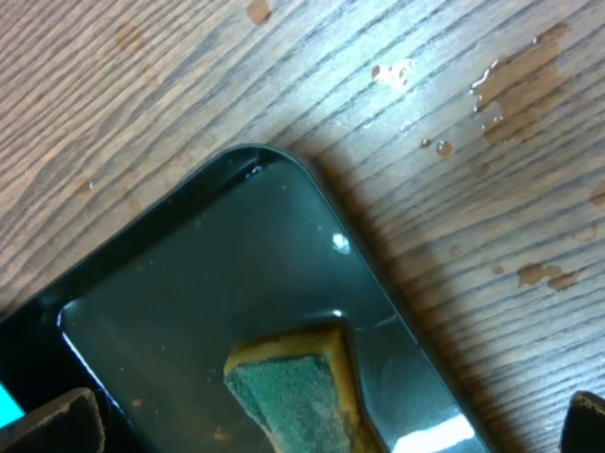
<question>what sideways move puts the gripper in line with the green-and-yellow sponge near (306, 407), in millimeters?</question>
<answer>11mm left</answer>
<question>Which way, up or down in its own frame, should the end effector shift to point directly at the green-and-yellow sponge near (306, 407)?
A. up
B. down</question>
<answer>B. down</answer>
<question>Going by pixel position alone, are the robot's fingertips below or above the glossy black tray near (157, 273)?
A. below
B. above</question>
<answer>A. below</answer>
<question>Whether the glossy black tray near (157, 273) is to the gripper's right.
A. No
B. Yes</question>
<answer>A. No</answer>
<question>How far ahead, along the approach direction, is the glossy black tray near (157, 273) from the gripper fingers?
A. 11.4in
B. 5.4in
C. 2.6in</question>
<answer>B. 5.4in</answer>
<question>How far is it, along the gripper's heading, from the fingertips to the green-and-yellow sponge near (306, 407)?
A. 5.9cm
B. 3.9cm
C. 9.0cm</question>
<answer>C. 9.0cm</answer>
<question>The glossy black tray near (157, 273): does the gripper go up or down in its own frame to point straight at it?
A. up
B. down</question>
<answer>B. down</answer>
